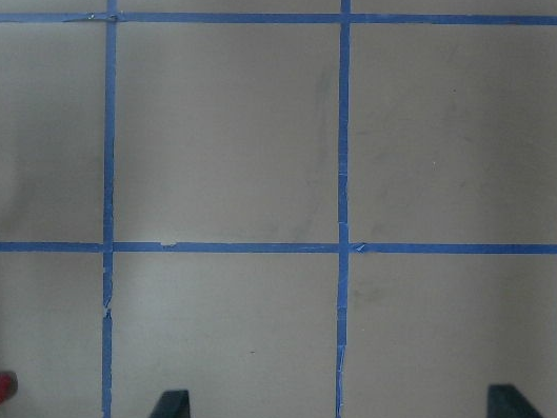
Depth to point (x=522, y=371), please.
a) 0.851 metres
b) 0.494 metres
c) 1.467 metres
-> b)
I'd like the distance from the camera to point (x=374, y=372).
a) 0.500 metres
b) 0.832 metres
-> a)
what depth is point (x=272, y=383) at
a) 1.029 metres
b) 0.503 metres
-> b)
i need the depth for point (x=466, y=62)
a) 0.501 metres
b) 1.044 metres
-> a)
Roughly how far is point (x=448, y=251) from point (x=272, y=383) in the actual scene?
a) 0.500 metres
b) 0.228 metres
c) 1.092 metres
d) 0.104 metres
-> b)
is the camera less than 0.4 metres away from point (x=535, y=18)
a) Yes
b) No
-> b)
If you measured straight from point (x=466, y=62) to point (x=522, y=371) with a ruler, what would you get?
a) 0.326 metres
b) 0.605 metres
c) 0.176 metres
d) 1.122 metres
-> a)
